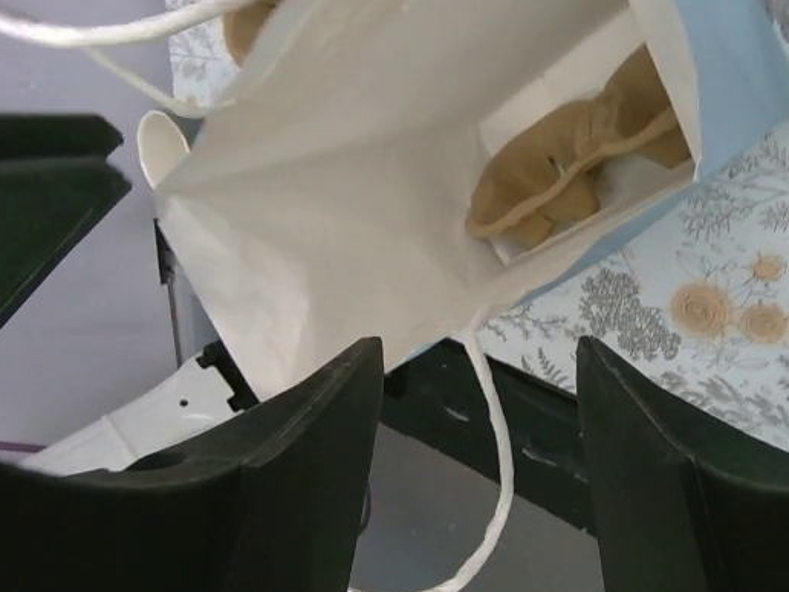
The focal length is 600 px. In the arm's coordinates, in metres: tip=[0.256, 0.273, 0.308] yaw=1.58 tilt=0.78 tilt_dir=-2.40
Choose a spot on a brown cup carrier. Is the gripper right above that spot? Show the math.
Brown cup carrier: pixel (594, 135)
Going straight down, the gripper lands at: (737, 183)
Offset right in the image ≈ -0.076 m
Offset up in the image ≈ 0.031 m
Image right, in the arm's axes = (cos(yaw), sin(yaw)) = (cos(1.58), sin(1.58)) = (-0.009, 1.000)
Image up, in the arm's axes = (-sin(yaw), cos(yaw)) = (-1.000, -0.009)
Move = offset right × image right + offset up × image up = -0.076 × (-0.009, 1.000) + 0.031 × (-1.000, -0.009) = (-0.030, -0.076) m
Target = tip + move = (0.256, 0.273) + (-0.030, -0.076) = (0.226, 0.197) m
Distance to move = √((-0.030)² + (-0.076)²) = 0.082 m
Lined up (within 0.02 m)? 0.082 ≥ 0.02, so no
